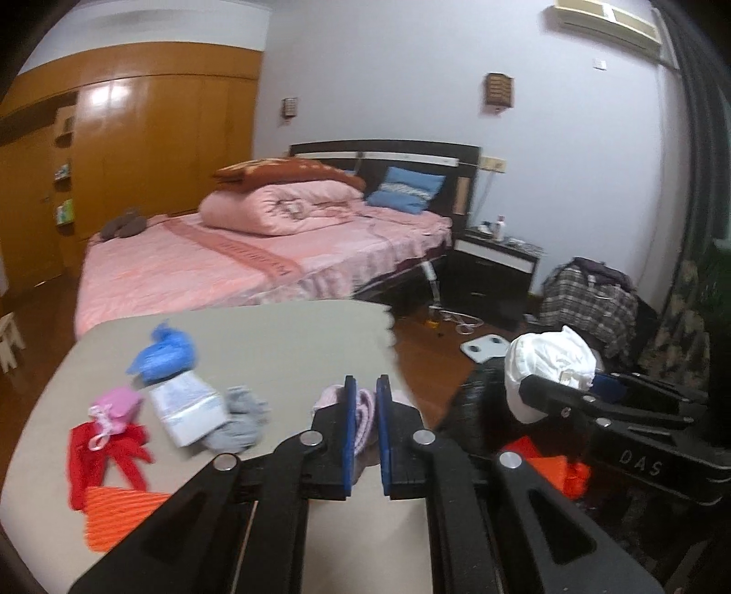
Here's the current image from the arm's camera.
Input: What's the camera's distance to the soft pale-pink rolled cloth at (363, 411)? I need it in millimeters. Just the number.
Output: 112
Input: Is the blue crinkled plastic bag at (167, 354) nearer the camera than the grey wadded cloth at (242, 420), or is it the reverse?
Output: grey wadded cloth
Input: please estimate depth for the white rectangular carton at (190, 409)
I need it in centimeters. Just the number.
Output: 18.9
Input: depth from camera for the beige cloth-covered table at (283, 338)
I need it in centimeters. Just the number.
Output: 39.7
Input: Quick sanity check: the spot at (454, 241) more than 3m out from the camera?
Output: Nope.
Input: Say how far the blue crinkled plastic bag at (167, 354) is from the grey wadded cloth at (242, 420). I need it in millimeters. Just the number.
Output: 156
